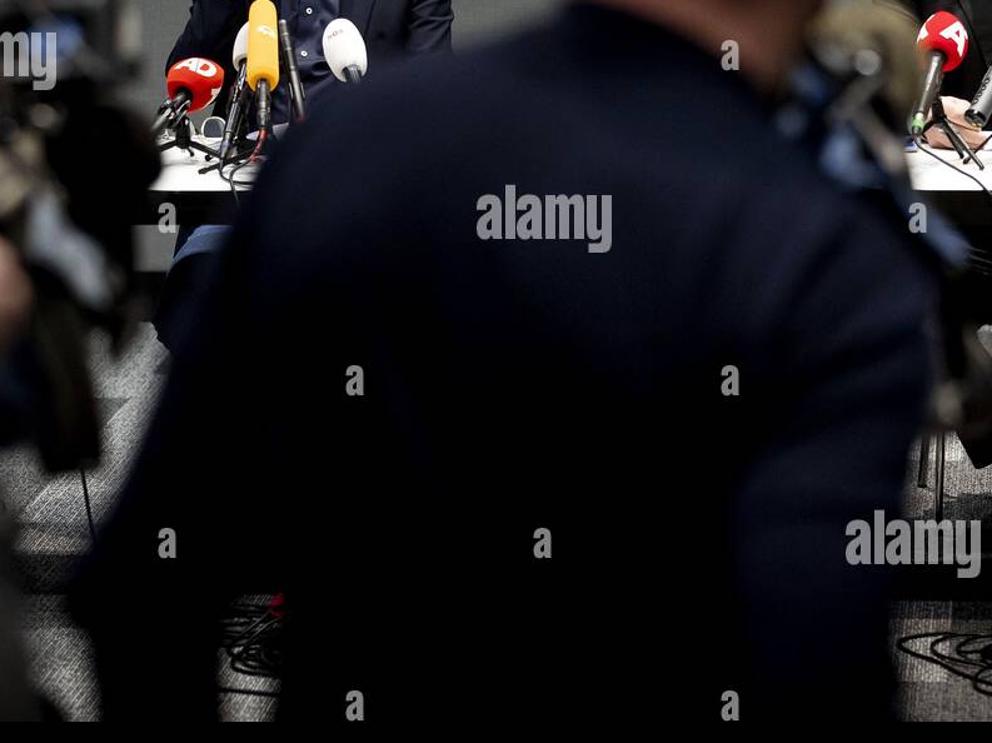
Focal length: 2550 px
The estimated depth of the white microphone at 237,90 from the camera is 13 feet.
